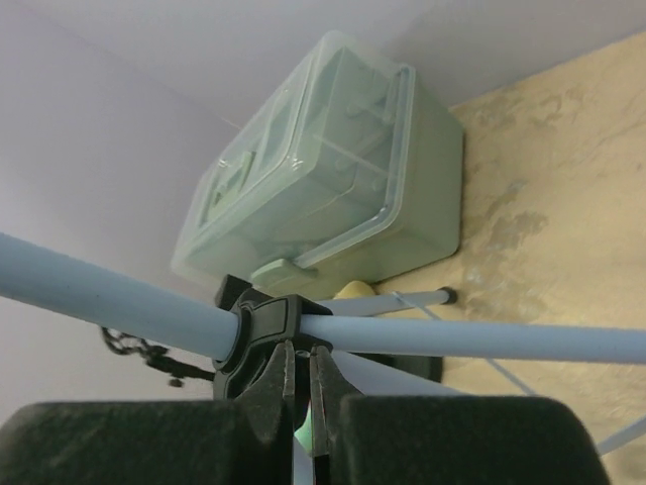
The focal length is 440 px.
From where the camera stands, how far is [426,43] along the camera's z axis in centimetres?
51.7

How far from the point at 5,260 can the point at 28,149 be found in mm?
733

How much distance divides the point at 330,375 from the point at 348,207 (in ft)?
1.107

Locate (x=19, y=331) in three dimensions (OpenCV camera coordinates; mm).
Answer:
(-507, 149, 709)

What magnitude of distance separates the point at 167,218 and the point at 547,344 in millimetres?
772

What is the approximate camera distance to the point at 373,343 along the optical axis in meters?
0.161

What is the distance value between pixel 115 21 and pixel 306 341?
751mm

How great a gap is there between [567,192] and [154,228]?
0.681 metres

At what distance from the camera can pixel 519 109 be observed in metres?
0.493

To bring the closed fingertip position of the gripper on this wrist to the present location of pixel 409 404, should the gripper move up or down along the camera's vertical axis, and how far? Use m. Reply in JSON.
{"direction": "up", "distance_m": 0.025}

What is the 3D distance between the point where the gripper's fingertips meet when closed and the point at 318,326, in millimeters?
15

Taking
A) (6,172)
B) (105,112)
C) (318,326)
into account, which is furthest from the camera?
(105,112)

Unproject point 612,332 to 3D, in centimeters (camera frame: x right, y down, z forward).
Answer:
(10.8, 3.4, 16.5)

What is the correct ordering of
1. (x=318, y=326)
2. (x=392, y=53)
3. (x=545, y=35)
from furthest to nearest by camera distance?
(x=392, y=53)
(x=545, y=35)
(x=318, y=326)

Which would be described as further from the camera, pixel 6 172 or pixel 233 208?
pixel 6 172

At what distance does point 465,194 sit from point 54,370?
2.354 ft

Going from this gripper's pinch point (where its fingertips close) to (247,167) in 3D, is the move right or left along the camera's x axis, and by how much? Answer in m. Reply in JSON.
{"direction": "left", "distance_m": 0.084}

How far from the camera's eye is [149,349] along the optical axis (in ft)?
2.048

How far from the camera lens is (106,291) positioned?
0.147m

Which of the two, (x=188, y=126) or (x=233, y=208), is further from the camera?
(x=188, y=126)

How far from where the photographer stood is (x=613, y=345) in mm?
162

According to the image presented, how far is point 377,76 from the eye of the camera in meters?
0.472

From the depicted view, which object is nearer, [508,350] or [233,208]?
[508,350]

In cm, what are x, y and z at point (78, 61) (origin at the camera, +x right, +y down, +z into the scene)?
(-43.8, -32.4, 76.7)

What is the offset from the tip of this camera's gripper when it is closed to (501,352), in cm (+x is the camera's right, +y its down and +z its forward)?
(7.2, 0.3, 1.7)

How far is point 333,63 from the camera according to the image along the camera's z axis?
455 millimetres

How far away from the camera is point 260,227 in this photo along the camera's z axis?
19.65 inches
